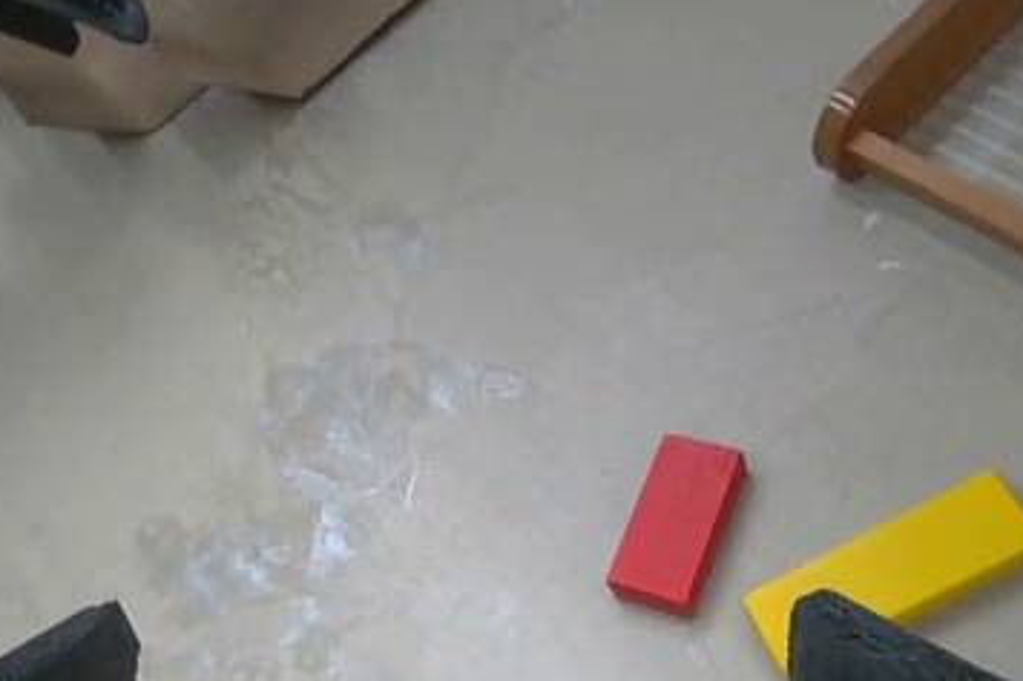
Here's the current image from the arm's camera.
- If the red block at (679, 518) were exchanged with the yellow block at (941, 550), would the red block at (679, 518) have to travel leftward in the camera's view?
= no
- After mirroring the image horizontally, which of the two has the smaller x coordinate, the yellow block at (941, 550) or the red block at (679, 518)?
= the yellow block
